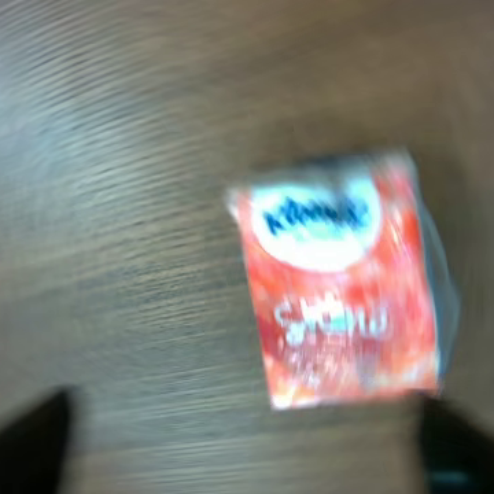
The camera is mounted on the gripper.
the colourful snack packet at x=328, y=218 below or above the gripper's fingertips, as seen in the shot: Above.
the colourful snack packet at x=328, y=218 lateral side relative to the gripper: Right.
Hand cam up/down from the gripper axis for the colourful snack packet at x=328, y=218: Up.
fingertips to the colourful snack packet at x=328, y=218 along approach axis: 0.04 meters.
